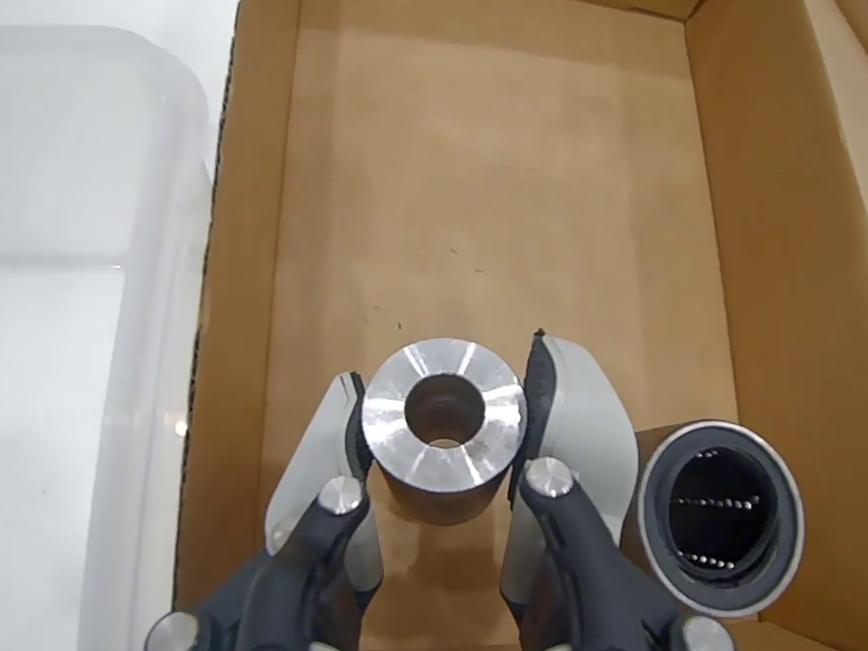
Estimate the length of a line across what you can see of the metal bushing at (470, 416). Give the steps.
Physical span ≈ 3.6 cm
Endpoints: (378, 462), (521, 391)
Span in pixels = √((521 − 378)² + (462 − 391)²) = 160 px
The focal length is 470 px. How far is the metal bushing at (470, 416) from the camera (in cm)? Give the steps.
Depth = focal length × physical span / span in pixels = 470 × 3.6 / 160 = 10.6 cm
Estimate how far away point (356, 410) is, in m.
0.107
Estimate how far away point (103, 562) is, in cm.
7.6
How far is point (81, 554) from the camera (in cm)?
15.8
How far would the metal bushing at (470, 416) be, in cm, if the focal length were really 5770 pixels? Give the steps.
Depth = focal length × physical span / span in pixels = 5770 × 3.6 / 160 = 129.8 cm
